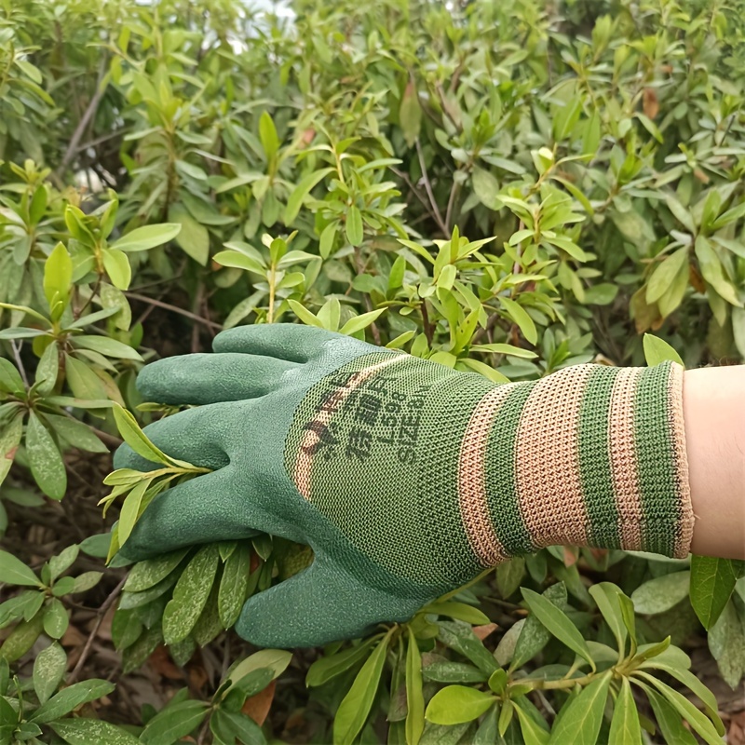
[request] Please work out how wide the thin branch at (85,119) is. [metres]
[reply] about 0.007 m
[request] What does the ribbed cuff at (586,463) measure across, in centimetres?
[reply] about 6.8 cm
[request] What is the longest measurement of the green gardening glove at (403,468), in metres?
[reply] about 0.225 m
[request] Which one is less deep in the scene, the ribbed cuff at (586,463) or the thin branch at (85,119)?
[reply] the ribbed cuff
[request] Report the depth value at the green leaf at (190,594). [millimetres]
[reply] about 367 mm
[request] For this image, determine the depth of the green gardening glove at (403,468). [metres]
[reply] about 0.350 m
